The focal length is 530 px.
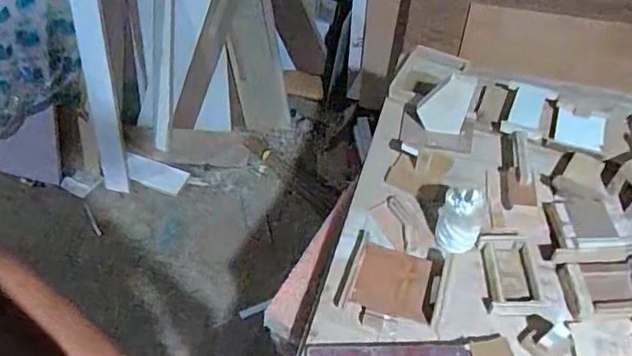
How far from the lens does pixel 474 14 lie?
1472 mm

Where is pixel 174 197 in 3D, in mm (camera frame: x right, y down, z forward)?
(-503, 69, 1889)

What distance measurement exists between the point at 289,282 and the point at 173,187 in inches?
42.94

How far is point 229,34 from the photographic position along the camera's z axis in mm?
2068

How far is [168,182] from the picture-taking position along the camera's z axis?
6.297ft

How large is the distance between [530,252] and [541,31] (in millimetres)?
900

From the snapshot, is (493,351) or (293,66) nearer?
(493,351)

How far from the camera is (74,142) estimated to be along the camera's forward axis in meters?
1.89

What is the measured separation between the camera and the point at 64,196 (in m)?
1.92

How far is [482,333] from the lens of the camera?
758 mm

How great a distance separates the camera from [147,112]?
199.0 centimetres

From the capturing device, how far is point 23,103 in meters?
1.90

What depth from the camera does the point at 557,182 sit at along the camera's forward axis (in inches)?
34.69

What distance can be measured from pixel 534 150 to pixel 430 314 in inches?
14.13

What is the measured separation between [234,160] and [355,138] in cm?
44.1

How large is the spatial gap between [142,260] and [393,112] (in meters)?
1.08

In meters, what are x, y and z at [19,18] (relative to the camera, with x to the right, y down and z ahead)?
(-1.022, -0.551, 1.832)

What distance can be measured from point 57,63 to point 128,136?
33.9cm

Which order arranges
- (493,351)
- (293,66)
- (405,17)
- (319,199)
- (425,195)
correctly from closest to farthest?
(493,351), (425,195), (405,17), (319,199), (293,66)

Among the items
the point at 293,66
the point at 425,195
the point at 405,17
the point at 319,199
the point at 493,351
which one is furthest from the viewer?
the point at 293,66

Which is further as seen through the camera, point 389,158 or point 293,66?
point 293,66

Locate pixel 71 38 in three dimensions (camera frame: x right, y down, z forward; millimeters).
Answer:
(-827, -471, 1799)

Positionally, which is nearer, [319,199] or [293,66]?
[319,199]
